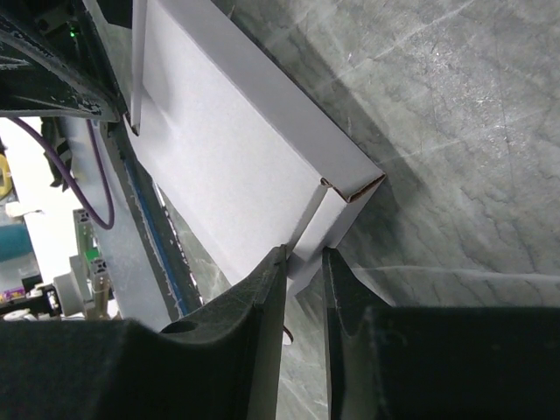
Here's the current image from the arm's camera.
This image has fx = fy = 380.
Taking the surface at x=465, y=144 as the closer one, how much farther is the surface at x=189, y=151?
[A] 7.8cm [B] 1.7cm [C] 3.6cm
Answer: [A]
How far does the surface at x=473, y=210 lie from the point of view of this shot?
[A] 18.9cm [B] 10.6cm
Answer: [B]
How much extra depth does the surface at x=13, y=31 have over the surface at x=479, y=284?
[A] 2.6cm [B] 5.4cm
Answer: [B]
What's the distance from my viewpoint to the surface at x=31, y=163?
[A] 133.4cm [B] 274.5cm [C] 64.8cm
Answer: [B]
